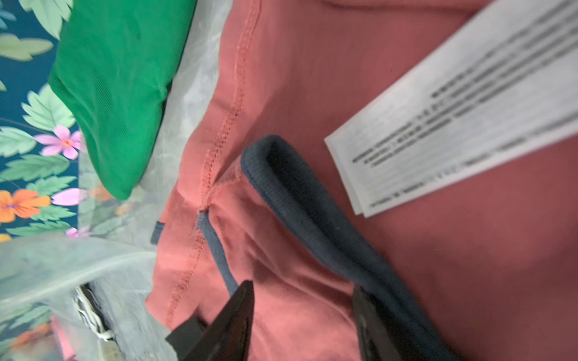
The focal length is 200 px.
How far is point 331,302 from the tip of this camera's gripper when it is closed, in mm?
19

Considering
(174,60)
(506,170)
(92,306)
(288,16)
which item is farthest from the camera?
(92,306)

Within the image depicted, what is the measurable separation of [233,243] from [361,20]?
12.3cm

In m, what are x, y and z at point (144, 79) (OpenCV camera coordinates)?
(-0.118, -0.070, 0.156)

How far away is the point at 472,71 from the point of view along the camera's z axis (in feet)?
0.20

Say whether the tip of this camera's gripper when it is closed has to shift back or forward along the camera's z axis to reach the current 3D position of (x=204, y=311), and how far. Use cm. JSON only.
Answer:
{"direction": "forward", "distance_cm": 5.3}

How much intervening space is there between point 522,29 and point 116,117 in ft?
0.84

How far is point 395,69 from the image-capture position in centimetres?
7.5

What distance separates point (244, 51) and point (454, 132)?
0.337 feet

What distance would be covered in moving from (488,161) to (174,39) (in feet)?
0.60

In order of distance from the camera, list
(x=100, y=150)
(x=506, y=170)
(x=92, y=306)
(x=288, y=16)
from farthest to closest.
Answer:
(x=92, y=306)
(x=100, y=150)
(x=288, y=16)
(x=506, y=170)

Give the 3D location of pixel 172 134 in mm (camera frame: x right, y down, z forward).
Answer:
(-103, -33, 169)

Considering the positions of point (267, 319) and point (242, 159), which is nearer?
point (242, 159)

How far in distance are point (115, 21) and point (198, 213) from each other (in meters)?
0.15

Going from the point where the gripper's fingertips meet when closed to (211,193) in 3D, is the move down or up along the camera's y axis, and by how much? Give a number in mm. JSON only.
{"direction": "up", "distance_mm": 40}

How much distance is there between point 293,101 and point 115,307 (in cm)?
45.9

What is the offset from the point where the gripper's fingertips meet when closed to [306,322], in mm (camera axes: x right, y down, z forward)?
(4, 21, 11)

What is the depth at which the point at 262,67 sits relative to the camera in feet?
0.34

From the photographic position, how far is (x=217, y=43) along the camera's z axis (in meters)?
0.12

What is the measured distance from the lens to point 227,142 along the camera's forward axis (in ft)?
0.40

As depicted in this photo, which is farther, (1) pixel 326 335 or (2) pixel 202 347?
(1) pixel 326 335

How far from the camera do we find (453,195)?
75 mm

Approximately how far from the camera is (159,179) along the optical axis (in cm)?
19.4

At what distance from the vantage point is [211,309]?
0.476 ft

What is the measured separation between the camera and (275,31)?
97mm

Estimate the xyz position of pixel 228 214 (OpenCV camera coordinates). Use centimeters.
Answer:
(-4.1, 2.1, 12.3)

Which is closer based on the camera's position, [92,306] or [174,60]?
[174,60]
